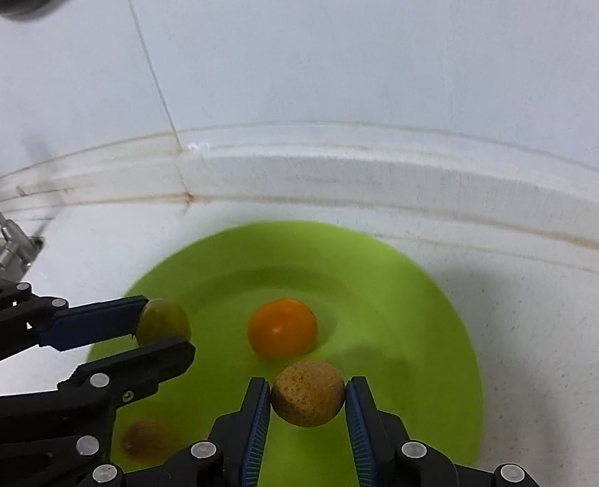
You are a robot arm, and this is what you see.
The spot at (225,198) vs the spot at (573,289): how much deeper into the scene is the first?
10.4cm
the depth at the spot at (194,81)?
21.6cm
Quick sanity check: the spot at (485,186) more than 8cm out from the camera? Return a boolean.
true
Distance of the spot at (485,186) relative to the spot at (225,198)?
20.2cm
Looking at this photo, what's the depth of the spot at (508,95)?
16.5cm
